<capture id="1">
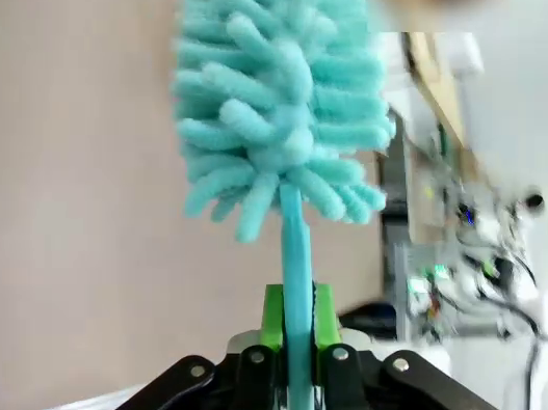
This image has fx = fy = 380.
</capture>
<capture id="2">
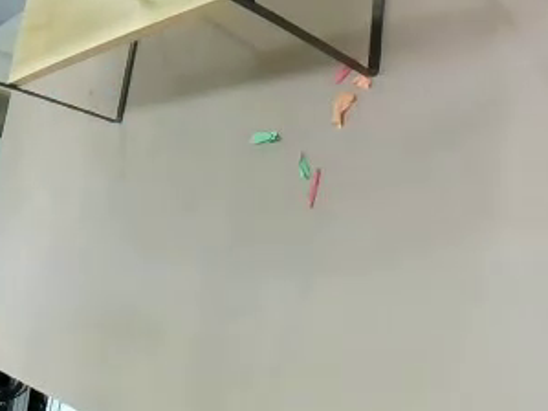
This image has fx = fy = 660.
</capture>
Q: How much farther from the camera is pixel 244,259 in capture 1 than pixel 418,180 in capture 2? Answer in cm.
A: 14.5 centimetres
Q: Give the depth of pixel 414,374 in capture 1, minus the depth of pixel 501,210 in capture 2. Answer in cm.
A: -35.8 centimetres
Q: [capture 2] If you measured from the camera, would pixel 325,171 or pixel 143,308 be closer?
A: pixel 325,171
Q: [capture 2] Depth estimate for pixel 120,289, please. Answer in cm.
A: 75.4 centimetres
